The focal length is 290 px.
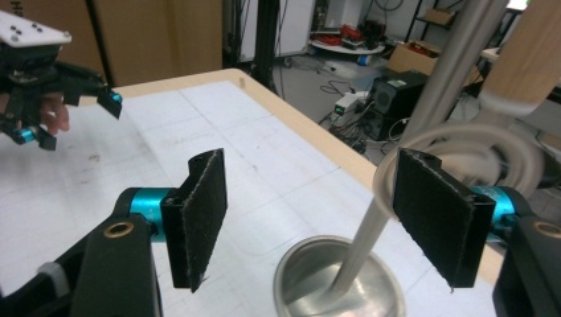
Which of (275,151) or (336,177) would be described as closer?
(336,177)

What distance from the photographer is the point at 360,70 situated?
2769mm

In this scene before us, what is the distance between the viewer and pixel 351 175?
0.489 m

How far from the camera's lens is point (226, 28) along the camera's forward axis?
7.134 ft

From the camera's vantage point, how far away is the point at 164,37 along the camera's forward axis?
180.3cm

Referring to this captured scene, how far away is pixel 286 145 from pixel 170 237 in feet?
1.536

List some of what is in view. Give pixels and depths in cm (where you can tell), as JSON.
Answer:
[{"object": "blurred spoon bowl", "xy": [465, 151]}, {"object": "pole", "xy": [429, 99], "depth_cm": 17.0}]

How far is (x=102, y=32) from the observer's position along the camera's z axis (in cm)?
160.5

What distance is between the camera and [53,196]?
38.6 centimetres

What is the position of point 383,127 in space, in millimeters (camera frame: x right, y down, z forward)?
(618, -185, 1726)

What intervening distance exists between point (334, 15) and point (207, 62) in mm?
1724

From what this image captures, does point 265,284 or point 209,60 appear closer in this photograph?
point 265,284

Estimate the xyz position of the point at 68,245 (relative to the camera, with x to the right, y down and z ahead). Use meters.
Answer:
(-0.247, 0.102, 0.333)

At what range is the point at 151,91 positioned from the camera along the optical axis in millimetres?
663

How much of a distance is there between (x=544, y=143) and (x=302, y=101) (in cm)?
177.8

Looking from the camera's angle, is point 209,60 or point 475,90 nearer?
point 209,60

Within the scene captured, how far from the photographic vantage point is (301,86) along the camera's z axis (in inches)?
92.33

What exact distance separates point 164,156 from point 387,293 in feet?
1.246
